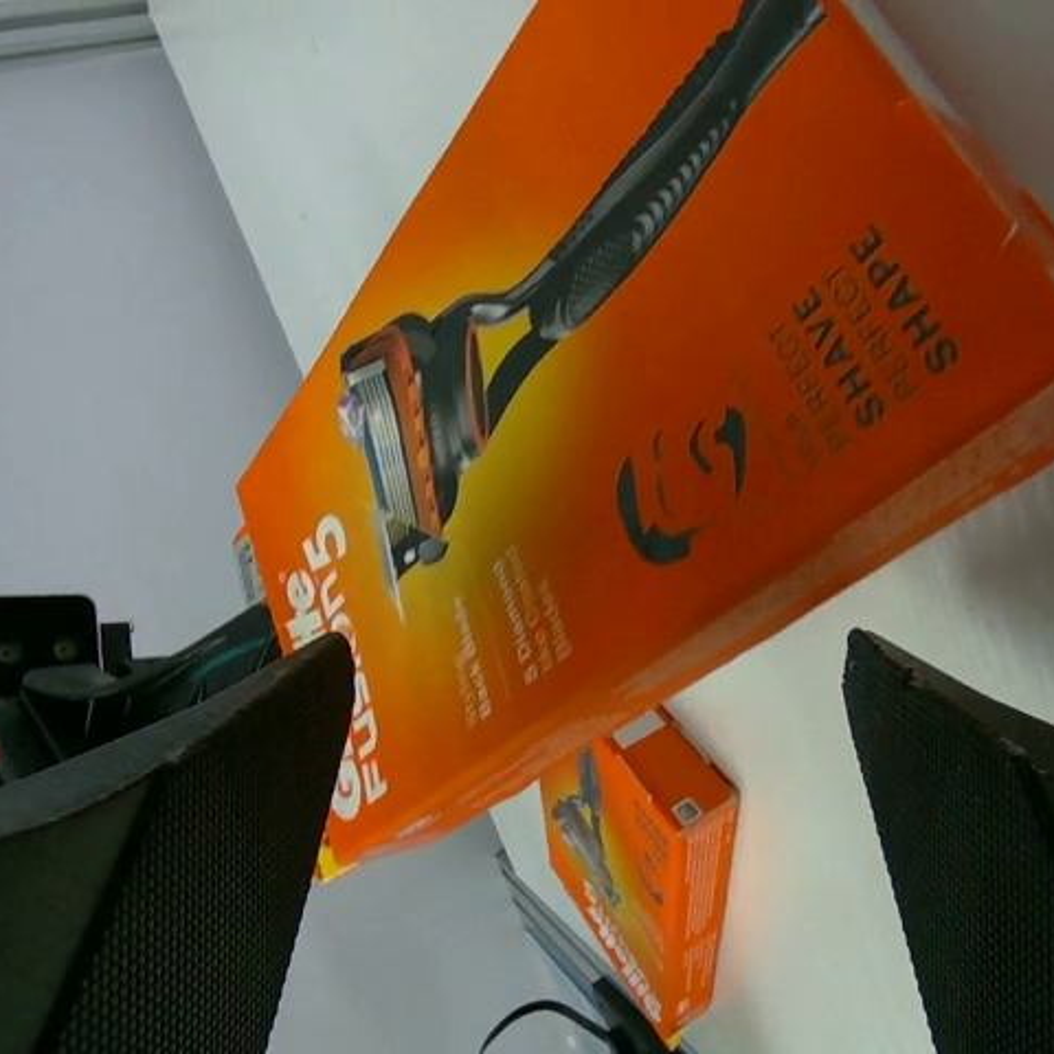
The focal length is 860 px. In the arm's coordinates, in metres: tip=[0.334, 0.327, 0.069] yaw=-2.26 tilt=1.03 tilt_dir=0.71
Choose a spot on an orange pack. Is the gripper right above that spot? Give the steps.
Orange pack: at (699, 374)
Where the gripper would land: (595, 648)
Error right in the image ~ 0.006 m
Error up in the image ~ 0.054 m
Image right, in the arm's axes = (cos(yaw), sin(yaw)) = (cos(-2.26), sin(-2.26)) = (-0.636, -0.772)
Image up, in the arm's axes = (-sin(yaw), cos(yaw)) = (0.772, -0.636)
Move = error right * image right + error up * image up = 0.006 * (-0.636, -0.772) + 0.054 * (0.772, -0.636) = (0.038, -0.039) m
Goal = tip + move = (0.334, 0.327) + (0.038, -0.039) = (0.372, 0.288) m
Length of the move = sqrt(0.038**2 + (-0.039)**2) = 0.054 m
Lined up (within 0.02 m)? 0.054 >= 0.02, so no
